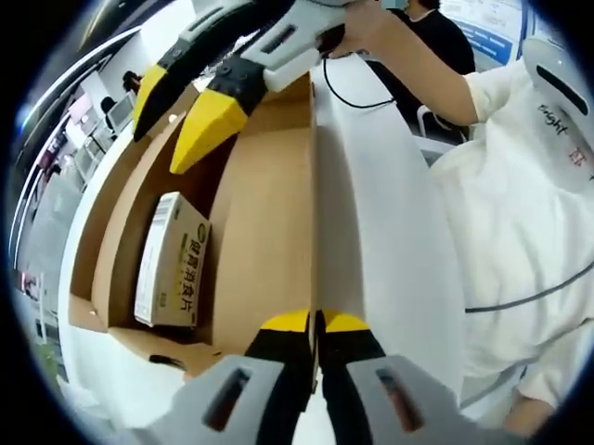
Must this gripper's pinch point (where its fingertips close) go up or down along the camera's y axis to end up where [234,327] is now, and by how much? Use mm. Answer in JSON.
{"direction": "down", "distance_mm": 44}

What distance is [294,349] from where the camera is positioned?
2.68 inches

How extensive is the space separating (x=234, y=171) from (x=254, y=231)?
0.098 metres

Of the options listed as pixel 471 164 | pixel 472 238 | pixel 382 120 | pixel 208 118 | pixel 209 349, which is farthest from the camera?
pixel 382 120

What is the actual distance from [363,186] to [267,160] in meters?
0.123

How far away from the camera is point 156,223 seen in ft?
0.438

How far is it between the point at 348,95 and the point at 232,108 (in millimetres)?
328

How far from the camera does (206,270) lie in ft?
0.591

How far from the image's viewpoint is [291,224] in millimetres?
191

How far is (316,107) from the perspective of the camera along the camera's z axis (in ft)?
0.980

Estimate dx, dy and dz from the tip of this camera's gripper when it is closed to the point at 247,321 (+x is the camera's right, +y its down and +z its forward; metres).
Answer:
(-0.053, 0.036, 0.030)

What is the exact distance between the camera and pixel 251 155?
24.7 centimetres

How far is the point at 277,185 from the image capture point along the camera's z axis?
0.216 m

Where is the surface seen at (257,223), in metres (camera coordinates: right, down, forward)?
(-0.053, -0.001, 0.197)

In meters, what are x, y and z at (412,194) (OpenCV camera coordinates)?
(0.117, -0.035, 0.199)

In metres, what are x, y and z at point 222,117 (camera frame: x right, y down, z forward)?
(-0.040, -0.050, 0.074)

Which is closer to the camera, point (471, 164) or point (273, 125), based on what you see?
point (471, 164)

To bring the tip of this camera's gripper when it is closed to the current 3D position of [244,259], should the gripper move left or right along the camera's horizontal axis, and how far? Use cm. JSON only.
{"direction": "left", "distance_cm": 6.1}

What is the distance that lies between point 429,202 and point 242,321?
0.229 meters

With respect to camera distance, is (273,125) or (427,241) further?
(273,125)

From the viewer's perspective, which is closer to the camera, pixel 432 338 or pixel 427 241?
pixel 432 338

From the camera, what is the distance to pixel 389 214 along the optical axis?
7.50 inches

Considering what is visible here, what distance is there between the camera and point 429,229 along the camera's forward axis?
0.177m

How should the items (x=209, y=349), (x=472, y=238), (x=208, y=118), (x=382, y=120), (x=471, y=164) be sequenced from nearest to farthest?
1. (x=208, y=118)
2. (x=209, y=349)
3. (x=472, y=238)
4. (x=471, y=164)
5. (x=382, y=120)

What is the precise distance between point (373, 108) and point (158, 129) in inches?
14.82

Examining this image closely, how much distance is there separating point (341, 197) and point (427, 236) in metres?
0.101

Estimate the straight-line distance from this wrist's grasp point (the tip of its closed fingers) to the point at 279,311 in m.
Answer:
0.046
